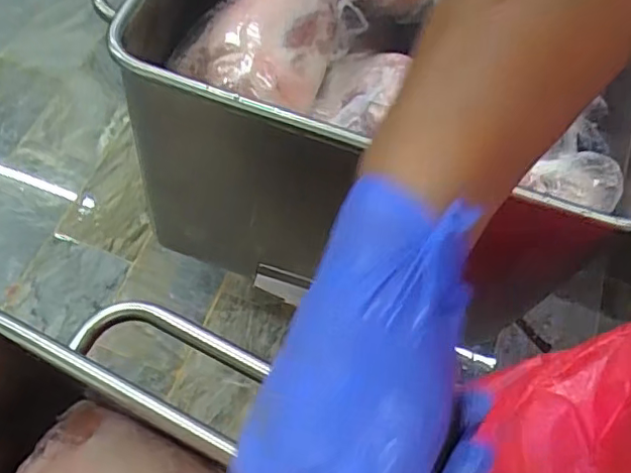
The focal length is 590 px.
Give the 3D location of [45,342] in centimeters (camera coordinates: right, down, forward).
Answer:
(-23.3, 9.2, 49.8)

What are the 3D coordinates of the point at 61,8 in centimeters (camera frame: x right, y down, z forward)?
(-61.9, -55.4, 142.6)

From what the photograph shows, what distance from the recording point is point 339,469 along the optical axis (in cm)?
18.0

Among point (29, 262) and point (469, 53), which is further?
point (29, 262)

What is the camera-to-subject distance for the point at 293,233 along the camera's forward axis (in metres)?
0.88

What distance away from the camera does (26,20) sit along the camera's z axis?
1.48 m

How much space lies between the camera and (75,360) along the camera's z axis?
0.49m

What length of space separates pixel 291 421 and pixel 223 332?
43.54 inches

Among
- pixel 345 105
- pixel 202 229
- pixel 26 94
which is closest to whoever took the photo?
pixel 345 105

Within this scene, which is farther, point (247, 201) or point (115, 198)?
point (115, 198)

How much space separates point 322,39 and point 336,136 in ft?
0.75

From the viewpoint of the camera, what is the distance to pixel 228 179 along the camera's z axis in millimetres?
789

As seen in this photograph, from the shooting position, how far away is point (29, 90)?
1.37 metres

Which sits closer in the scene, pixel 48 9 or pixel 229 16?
pixel 229 16

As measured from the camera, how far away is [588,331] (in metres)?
1.37

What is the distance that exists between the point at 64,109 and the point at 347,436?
1375 millimetres

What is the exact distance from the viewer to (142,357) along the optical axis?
1170 millimetres

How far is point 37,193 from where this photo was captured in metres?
1.30

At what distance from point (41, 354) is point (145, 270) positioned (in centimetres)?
78.0

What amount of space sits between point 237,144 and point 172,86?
10.8 centimetres

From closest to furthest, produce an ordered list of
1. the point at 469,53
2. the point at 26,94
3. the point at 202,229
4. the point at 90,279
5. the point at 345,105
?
1. the point at 469,53
2. the point at 345,105
3. the point at 202,229
4. the point at 90,279
5. the point at 26,94

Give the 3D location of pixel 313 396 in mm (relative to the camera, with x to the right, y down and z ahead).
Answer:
(-1, 50, 184)

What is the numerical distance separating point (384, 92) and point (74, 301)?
31.93 inches
